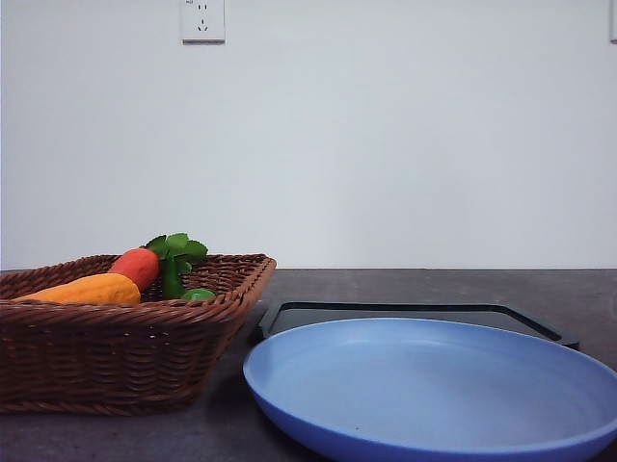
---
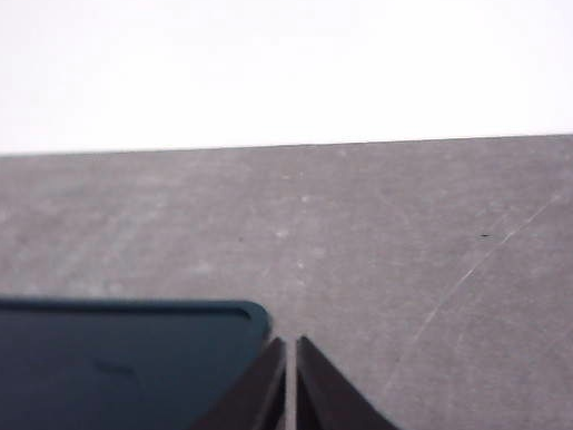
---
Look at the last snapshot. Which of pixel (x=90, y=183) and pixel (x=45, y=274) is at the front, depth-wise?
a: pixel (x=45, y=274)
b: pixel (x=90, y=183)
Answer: a: pixel (x=45, y=274)
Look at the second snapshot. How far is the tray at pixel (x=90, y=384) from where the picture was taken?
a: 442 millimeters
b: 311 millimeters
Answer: b: 311 millimeters
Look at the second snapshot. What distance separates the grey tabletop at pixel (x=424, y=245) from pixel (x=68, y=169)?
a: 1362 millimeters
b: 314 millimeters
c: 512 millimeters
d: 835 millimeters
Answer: c: 512 millimeters
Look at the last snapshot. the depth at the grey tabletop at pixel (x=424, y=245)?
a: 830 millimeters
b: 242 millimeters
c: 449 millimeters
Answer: c: 449 millimeters
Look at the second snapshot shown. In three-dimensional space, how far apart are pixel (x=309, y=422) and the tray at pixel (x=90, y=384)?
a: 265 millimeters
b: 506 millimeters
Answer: a: 265 millimeters
